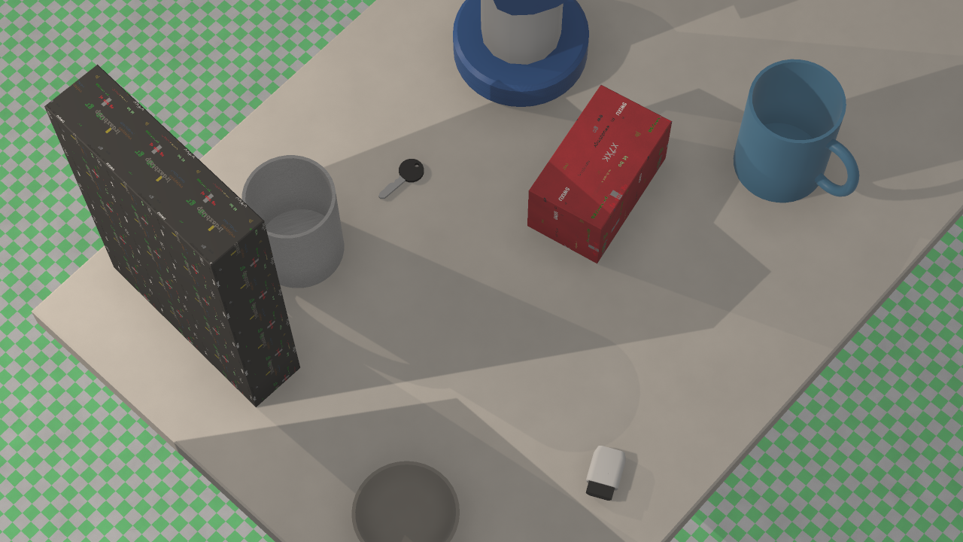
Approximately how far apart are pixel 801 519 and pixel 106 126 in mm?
1221

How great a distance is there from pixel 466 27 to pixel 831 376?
2.967ft

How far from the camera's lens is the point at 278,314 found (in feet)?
4.743

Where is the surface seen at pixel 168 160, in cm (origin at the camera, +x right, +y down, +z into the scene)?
(-22.7, -8.0, 133.0)

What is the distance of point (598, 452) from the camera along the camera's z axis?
151.6 cm

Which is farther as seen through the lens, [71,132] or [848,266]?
[848,266]

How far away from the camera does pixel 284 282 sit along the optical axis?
5.205 ft

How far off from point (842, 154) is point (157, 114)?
4.073 ft

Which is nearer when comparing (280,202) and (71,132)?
(71,132)

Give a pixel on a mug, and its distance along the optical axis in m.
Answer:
[296,210], 1.621 m

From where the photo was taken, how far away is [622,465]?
151.3cm

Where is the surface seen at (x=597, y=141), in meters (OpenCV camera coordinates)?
(0.100, -0.112, 1.577)

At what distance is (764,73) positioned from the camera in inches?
61.43

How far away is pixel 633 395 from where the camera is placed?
61.00 inches

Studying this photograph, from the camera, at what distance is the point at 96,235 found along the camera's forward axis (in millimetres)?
2445

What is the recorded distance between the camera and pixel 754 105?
1605 millimetres

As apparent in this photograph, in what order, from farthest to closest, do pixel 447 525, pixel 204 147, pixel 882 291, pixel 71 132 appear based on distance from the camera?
pixel 204 147 → pixel 882 291 → pixel 447 525 → pixel 71 132

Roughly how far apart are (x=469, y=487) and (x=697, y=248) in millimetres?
296
